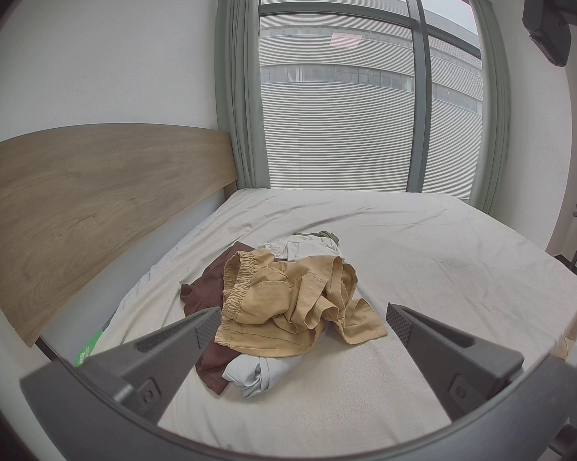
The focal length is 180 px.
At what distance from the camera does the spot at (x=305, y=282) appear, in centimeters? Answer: 31.6 cm
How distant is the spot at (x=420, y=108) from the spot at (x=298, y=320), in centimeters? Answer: 180.5 cm
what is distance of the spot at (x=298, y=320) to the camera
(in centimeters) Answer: 26.4 cm
